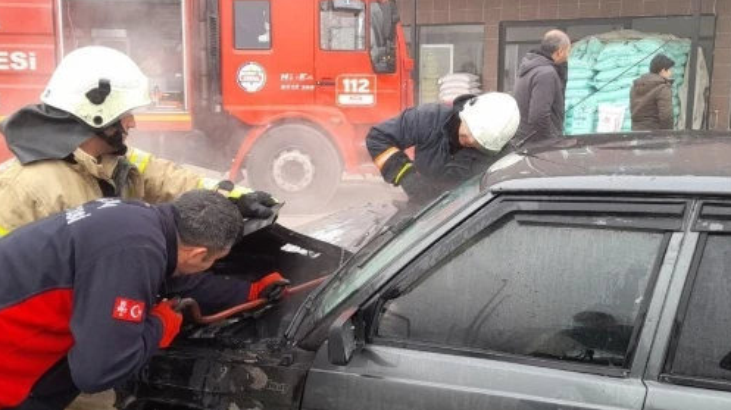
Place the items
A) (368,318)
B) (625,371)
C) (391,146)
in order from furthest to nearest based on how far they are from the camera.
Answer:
(391,146), (368,318), (625,371)

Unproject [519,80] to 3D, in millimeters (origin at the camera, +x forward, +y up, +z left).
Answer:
(5712, 1015, -1252)

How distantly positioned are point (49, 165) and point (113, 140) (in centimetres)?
26

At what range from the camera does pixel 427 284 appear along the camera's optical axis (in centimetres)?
188

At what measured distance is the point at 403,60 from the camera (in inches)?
307

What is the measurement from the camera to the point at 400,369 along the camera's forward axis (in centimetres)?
183

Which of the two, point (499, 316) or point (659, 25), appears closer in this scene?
point (499, 316)

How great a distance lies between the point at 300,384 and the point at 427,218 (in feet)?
1.96

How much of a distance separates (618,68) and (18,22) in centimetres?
753

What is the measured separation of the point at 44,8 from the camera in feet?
22.8

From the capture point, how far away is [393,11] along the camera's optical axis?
298 inches

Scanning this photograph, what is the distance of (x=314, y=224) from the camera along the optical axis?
3522 millimetres

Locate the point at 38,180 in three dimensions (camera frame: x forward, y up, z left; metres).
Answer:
(2.20, 0.08, 1.03)

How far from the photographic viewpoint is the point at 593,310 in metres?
1.71

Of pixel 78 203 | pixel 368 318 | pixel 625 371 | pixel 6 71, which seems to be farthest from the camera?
pixel 6 71

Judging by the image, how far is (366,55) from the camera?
7564mm

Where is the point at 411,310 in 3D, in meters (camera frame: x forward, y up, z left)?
(1.89, -0.28, -0.12)

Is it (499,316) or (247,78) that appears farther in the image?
(247,78)

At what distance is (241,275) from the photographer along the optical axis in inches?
115

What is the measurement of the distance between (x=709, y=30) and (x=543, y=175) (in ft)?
31.1

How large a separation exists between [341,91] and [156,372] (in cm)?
566

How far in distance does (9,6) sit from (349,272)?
20.5ft
